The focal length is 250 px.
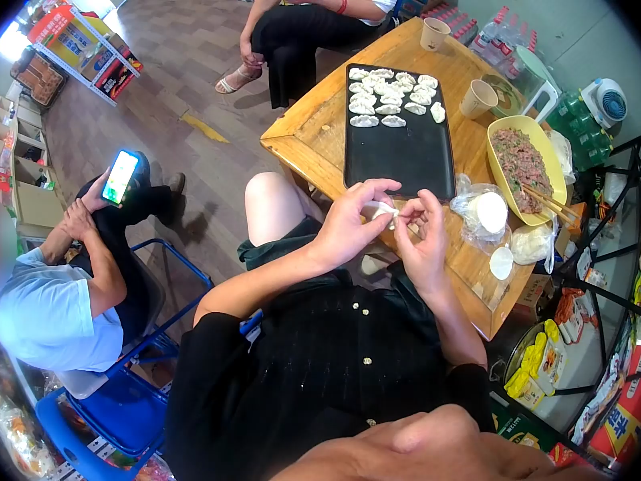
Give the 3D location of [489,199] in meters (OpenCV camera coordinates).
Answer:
(0.333, -0.082, 0.398)

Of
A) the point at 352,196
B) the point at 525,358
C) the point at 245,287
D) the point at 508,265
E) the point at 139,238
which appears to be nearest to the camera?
the point at 352,196

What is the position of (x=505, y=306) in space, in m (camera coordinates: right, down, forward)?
(0.423, 0.149, 0.432)

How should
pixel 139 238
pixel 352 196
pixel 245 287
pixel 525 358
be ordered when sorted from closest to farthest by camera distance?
pixel 352 196, pixel 245 287, pixel 525 358, pixel 139 238

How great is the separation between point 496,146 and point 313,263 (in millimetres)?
438

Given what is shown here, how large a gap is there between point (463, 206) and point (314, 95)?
1.267ft

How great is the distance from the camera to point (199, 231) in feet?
3.640

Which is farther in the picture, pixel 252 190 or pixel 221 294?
pixel 252 190

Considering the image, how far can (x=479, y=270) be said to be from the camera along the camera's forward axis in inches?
17.33

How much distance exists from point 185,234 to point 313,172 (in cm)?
94.4

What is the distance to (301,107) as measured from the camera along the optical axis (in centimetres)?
47.0

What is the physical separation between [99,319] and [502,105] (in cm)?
117.9

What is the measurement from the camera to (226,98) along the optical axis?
116.3 centimetres

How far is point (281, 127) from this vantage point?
1.530 ft

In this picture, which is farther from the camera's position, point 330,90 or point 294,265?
point 330,90

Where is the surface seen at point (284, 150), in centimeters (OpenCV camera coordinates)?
(-7.0, -17.8, 46.0)

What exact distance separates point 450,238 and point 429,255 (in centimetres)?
19.1

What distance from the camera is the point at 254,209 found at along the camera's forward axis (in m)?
0.538

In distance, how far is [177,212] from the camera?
1.088 metres

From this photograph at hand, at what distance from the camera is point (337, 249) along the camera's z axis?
0.303m

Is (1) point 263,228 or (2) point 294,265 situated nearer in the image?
(2) point 294,265

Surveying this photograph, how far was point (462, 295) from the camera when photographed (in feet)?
1.441

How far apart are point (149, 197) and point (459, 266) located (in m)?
1.080
